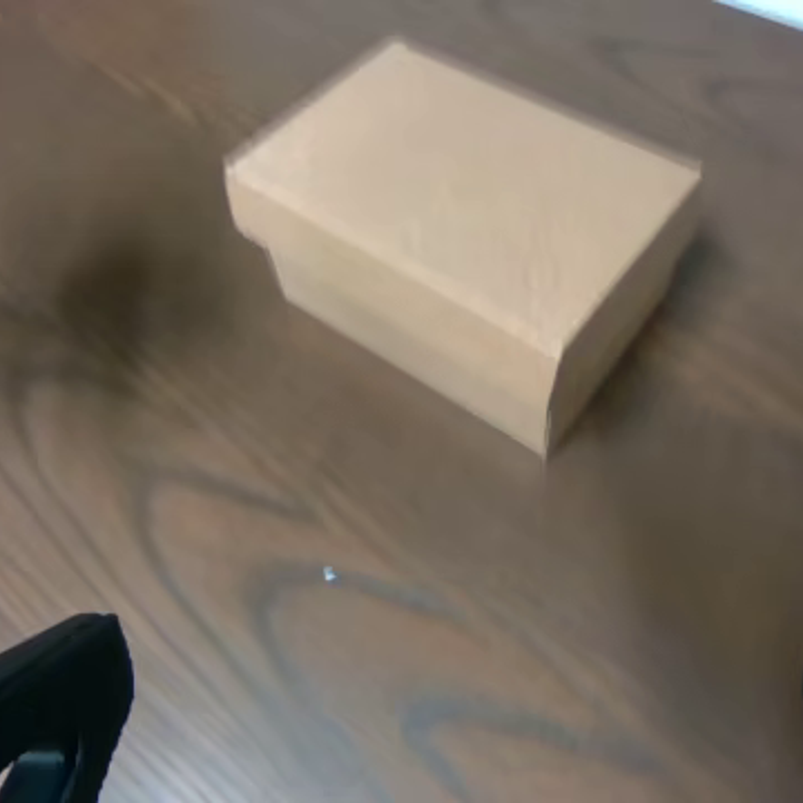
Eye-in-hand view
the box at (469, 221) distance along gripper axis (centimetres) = 27
